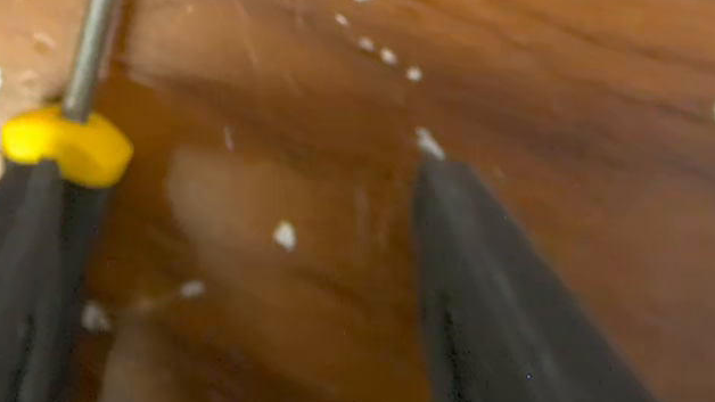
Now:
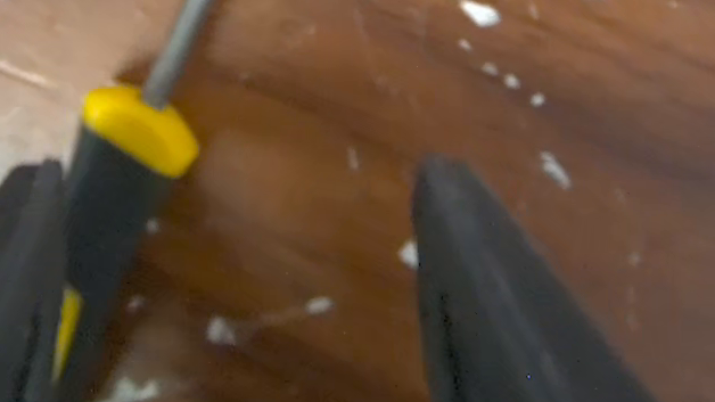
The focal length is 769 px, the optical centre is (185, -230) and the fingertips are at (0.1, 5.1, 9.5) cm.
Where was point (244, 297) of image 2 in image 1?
[121, 283]
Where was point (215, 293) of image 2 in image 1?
[94, 280]
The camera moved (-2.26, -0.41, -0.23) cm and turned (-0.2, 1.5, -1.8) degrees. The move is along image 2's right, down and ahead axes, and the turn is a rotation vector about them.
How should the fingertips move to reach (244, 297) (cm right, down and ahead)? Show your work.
Match in image 1: (121, 283)
Lens distortion: small
Corrected for the turn = (121, 283) rotated by (0.2, -1.5, 1.8) degrees = (85, 278)
Shift in x = 85 - 244 = -159 px
Pixels from centre = 85 - 185 = -100 px
Depth = (focal length * move right - pixels from centre * move ahead) / shift = (769 * (-2.26) - (-100) * (-0.23)) / (-159) = (-1737.94 - 23) / (-159) = -1760.94 / (-159) = 11.1 cm
Right of the camera: about 0.8 cm
Down from the camera: about 7.1 cm
From the fingertips = (right, down, depth) - fingertips = (0.8, 7.1, 11.1) - (0.1, 5.1, 9.5) = (0.7, 2.0, 1.6) cm
Between the fingers? no
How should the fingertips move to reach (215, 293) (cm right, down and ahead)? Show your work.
Match in image 1: (94, 280)
Lens distortion: small
Corrected for the turn = (94, 280) rotated by (0.2, -1.5, 1.8) degrees = (58, 275)
Shift in x = 58 - 215 = -157 px
Pixels from centre = 58 - 185 = -127 px
Depth = (focal length * move right - pixels from centre * move ahead) / shift = (769 * (-2.26) - (-127) * (-0.23)) / (-157) = (-1737.94 - 29.21) / (-157) = -1767.15 / (-157) = 11.3 cm
Right of the camera: about 0.4 cm
Down from the camera: about 7.2 cm
From the fingertips = (right, down, depth) - fingertips = (0.4, 7.2, 11.3) - (0.1, 5.1, 9.5) = (0.3, 2.1, 1.8) cm
Between the fingers? no
